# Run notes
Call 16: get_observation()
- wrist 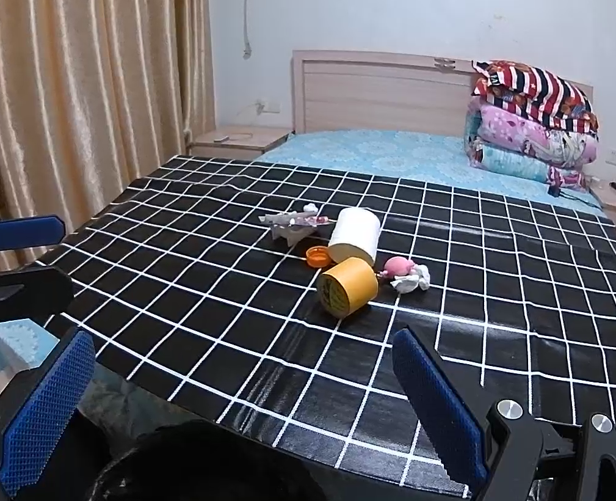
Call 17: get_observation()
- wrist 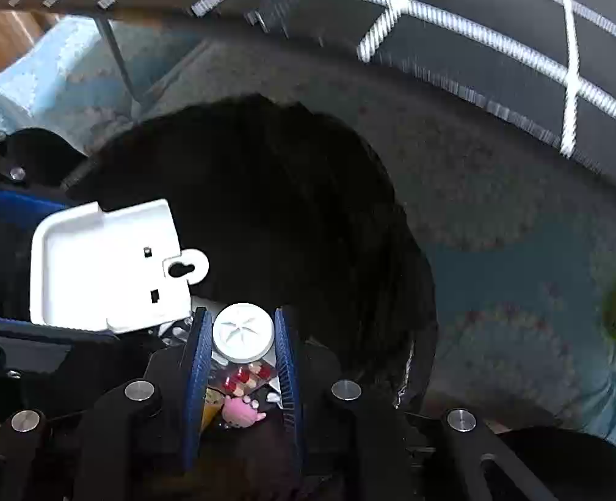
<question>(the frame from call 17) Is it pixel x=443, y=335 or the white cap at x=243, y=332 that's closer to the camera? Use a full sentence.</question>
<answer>The nearer to the camera, of pixel x=443, y=335 and the white cap at x=243, y=332, is the white cap at x=243, y=332.</answer>
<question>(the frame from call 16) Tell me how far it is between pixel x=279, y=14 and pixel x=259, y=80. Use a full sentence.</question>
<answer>distance from pixel x=279, y=14 to pixel x=259, y=80 is roughly 0.5 metres</answer>
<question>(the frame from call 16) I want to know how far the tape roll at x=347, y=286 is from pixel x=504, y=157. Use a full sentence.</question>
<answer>The real-world distance between the tape roll at x=347, y=286 and pixel x=504, y=157 is approximately 1.5 metres.</answer>
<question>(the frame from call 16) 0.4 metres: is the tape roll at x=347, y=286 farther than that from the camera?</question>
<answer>No.</answer>
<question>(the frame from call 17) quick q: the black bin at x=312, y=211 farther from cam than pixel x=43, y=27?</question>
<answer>No.</answer>
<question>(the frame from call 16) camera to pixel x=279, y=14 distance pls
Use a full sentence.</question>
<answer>Looking through the camera, pixel x=279, y=14 is about 2.0 metres away.</answer>
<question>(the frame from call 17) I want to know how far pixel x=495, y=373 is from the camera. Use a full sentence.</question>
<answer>The depth of pixel x=495, y=373 is 0.3 metres.</answer>
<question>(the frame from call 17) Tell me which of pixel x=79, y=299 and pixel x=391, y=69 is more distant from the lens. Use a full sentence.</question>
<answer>Checking pixel x=79, y=299 against pixel x=391, y=69, the farther from the camera turns out to be pixel x=79, y=299.</answer>
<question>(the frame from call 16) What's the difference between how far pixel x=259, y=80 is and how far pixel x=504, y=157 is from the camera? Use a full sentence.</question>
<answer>The extra depth of pixel x=259, y=80 over pixel x=504, y=157 is 0.7 metres.</answer>
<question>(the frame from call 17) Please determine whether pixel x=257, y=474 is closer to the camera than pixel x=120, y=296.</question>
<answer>No.</answer>
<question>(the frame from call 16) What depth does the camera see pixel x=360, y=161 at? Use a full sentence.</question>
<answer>Pixel x=360, y=161 has a depth from the camera of 1.6 metres.</answer>
